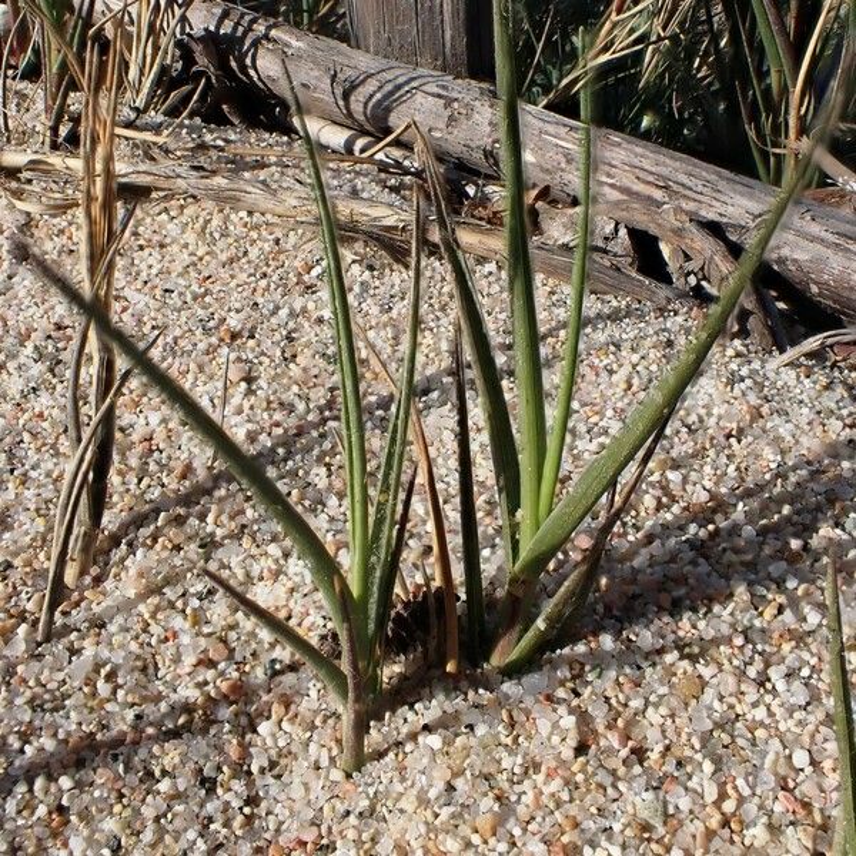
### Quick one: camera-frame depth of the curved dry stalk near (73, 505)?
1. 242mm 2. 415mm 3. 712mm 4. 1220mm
2

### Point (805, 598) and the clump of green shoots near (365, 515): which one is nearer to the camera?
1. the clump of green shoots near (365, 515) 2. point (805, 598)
1

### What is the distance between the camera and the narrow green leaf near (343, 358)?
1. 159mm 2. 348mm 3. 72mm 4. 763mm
2

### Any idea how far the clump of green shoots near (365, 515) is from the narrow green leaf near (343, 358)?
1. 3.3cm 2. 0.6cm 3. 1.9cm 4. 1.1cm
1

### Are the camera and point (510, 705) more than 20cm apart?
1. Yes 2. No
1

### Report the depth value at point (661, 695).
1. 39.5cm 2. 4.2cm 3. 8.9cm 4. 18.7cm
1

